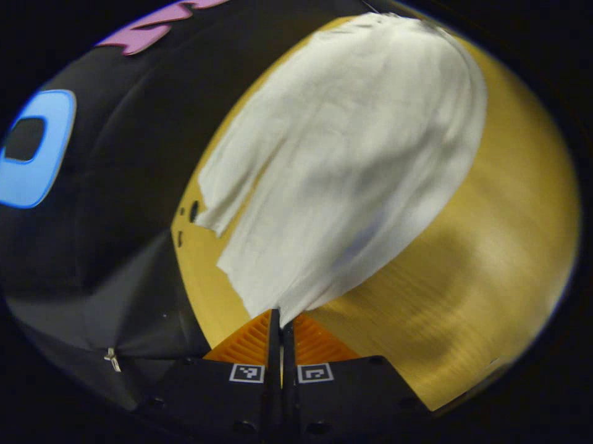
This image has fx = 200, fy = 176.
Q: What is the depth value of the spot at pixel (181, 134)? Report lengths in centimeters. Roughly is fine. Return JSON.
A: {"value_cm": 36}
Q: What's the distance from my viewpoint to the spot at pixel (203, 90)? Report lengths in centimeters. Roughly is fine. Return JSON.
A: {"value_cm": 31}
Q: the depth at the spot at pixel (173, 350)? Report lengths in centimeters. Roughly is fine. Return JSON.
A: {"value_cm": 41}
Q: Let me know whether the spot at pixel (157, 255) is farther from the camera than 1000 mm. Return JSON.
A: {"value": false}
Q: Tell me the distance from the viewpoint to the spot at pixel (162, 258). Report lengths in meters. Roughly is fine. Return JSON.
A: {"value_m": 0.49}
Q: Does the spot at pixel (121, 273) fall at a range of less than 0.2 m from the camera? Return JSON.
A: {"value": false}
